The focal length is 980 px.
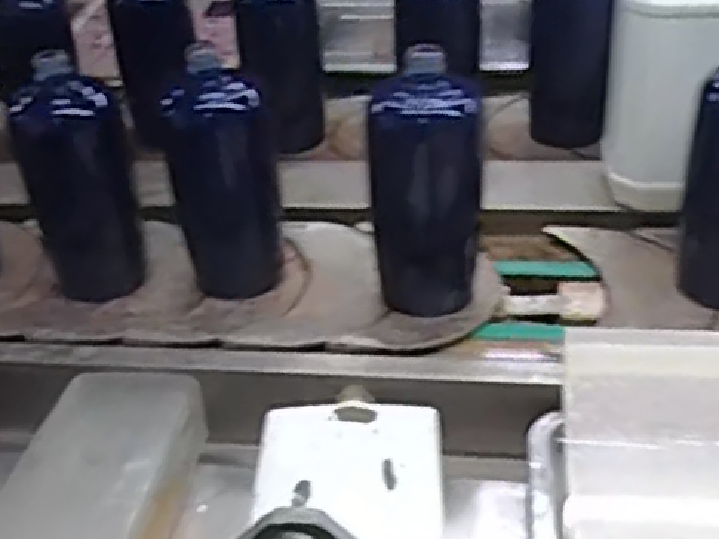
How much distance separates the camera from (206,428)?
2.139ft

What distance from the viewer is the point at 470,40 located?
930mm

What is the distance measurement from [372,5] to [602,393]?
2.493 feet

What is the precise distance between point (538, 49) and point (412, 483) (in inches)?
21.24

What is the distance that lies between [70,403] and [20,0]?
0.487 metres

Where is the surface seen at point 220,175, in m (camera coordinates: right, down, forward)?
(-0.109, -0.074, 0.764)

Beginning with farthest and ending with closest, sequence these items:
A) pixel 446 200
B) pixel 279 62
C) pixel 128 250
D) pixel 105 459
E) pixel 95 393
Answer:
pixel 279 62
pixel 128 250
pixel 446 200
pixel 95 393
pixel 105 459

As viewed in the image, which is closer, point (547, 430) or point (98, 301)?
point (547, 430)

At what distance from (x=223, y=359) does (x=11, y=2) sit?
1.571 ft

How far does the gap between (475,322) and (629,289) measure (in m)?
0.125

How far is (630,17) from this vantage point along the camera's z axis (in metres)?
0.732

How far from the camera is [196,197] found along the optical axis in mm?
767

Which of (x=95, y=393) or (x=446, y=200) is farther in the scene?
(x=446, y=200)

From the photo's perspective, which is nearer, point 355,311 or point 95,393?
point 95,393

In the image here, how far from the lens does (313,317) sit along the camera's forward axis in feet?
2.495

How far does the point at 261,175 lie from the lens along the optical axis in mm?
769

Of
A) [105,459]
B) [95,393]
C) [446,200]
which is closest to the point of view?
[105,459]

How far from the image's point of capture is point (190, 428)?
0.619m

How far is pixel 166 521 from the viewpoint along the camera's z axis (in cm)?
57.4

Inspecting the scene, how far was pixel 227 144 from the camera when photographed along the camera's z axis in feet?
2.493

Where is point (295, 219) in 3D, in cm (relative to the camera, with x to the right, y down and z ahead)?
(-5.4, -4.2, 83.3)

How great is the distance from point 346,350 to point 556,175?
0.342m

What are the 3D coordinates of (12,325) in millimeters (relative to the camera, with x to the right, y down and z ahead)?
(-264, 42, 736)
